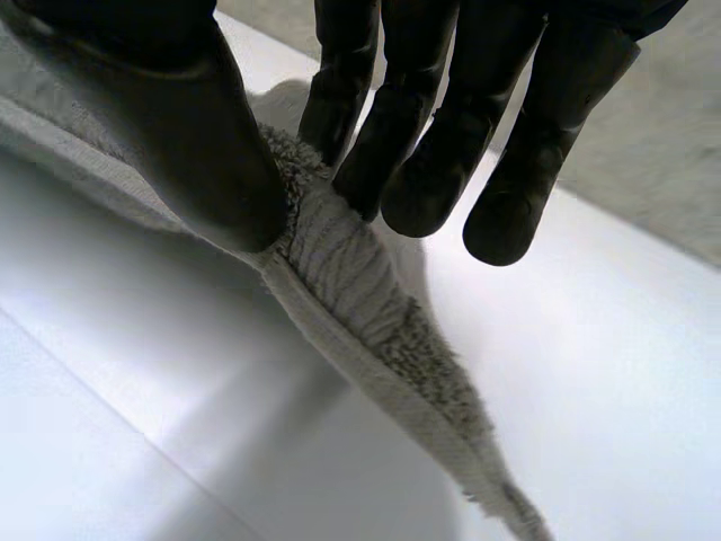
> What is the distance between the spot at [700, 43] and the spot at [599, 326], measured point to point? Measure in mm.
320 millimetres
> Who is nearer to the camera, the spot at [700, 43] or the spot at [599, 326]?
The spot at [599, 326]
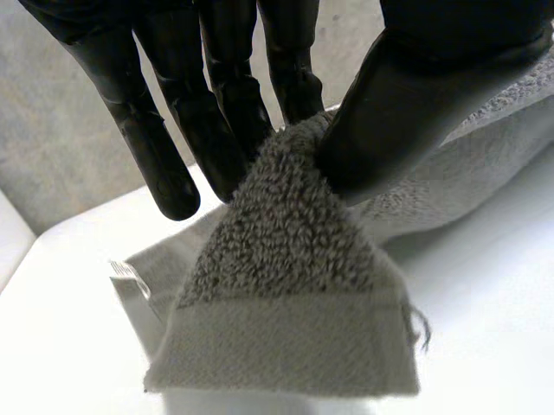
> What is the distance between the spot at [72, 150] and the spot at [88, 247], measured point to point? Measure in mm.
217 millimetres
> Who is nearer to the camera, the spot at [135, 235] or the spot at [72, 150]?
The spot at [135, 235]
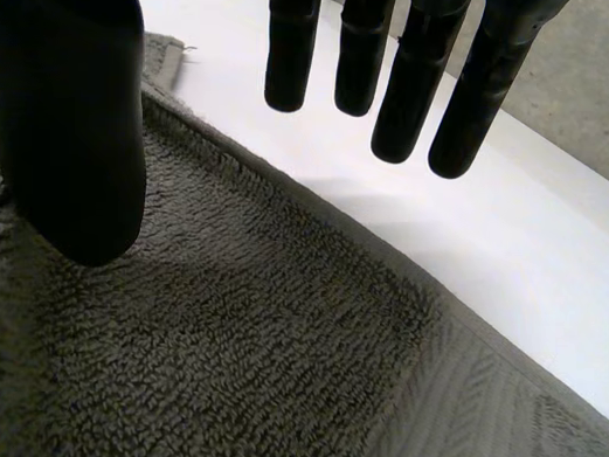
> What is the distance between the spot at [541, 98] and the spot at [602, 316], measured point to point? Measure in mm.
371 millimetres
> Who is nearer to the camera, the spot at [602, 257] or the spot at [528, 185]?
The spot at [602, 257]
